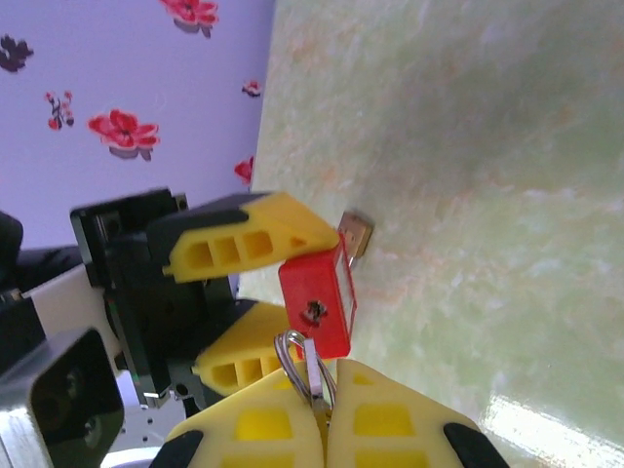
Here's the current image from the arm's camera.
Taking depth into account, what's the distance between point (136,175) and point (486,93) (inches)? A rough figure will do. About 24 inches.
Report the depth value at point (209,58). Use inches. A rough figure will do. About 30 inches.
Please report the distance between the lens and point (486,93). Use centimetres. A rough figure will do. About 32 centimetres.
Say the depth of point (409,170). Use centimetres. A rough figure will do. About 39 centimetres.
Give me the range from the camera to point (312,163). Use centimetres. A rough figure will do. About 55 centimetres.
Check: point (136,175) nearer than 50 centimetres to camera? Nope.
